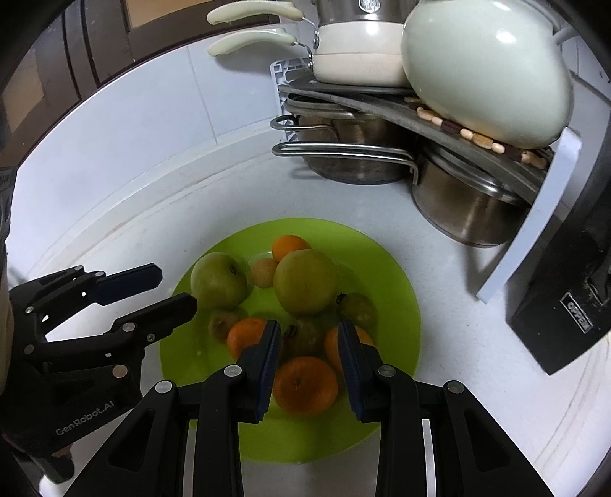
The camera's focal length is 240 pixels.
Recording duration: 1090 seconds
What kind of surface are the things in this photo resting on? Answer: They are resting on a smooth white countertop, with a pale wall behind it.
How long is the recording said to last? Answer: 1090 seconds
Next: the orange at 306,386 or the surface at 252,358, which is closer to the camera? Return JSON. Answer: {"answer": "surface at 252,358"}
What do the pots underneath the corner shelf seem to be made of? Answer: They seem to be made of shiny metal, probably stainless steel.
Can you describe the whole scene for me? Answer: A bright green plate holding oranges and greenish fruit sits in the middle of the view, with black gripper jaws reaching in from the left and bottom. Behind it, pots are stored on and under a small corner shelf. A black object stands at the right edge.
Can you estimate how far the orange at 306,386 is from the lime green plate at 390,306, in centimetres? Return JSON. Answer: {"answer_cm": 9.1}
Measured from the camera, is the surface at 303,150 farther than the lime green plate at 390,306? Return JSON. Answer: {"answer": true}
